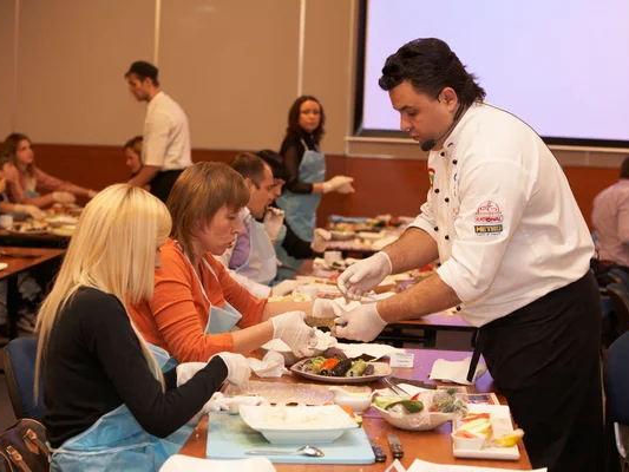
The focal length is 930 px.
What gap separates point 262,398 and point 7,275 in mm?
2498

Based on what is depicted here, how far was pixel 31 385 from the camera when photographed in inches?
93.2

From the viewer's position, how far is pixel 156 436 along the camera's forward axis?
2.01m

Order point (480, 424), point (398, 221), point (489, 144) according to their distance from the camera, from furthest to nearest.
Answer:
point (398, 221)
point (489, 144)
point (480, 424)

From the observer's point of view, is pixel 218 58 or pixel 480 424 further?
pixel 218 58

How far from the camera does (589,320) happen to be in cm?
255

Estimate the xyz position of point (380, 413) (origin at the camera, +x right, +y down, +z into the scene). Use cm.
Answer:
(15, 40, 209)

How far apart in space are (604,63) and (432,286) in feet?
20.5

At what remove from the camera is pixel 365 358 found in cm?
268

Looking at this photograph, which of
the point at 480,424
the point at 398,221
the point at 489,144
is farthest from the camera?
the point at 398,221

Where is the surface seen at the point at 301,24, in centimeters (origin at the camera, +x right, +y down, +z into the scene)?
(-12, -189, 824)

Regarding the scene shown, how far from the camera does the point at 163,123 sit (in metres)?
6.84

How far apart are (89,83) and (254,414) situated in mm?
7056

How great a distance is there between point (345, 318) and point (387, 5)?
5948 mm

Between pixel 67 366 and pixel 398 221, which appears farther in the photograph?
pixel 398 221

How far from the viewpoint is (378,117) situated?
26.9 feet

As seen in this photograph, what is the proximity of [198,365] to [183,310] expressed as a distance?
217mm

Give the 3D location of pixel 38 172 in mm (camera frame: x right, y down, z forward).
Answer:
(-2299, -526, 7720)

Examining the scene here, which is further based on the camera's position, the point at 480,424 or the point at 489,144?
the point at 489,144

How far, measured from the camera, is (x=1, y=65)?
856 centimetres

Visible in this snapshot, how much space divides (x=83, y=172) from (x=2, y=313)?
2.89 metres

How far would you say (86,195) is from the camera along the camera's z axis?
8.15m

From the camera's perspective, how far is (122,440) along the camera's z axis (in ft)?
6.76
